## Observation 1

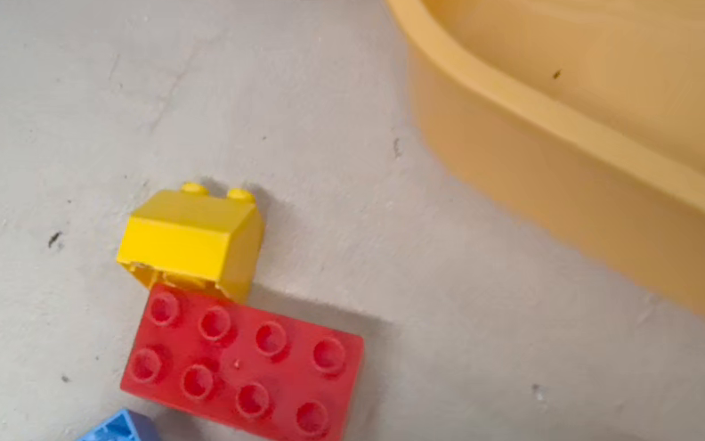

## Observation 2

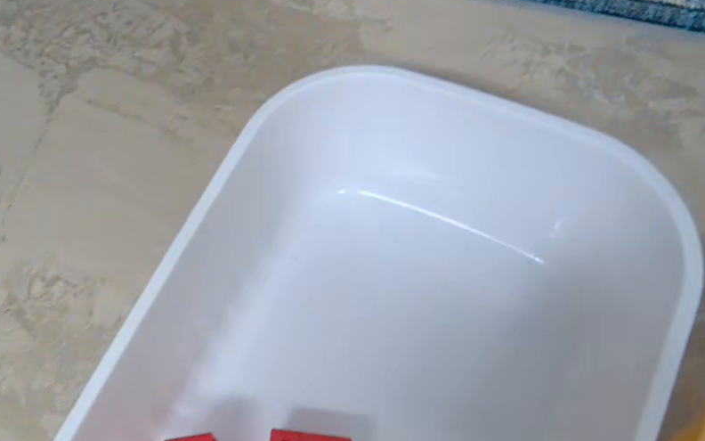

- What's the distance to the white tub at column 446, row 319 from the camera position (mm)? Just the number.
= 273
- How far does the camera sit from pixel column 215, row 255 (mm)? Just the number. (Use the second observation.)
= 239
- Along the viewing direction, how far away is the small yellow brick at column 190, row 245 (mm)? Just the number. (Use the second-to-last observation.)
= 161
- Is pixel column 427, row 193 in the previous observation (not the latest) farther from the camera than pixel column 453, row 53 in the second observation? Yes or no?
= no
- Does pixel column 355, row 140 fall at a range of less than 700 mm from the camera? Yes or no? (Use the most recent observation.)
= yes
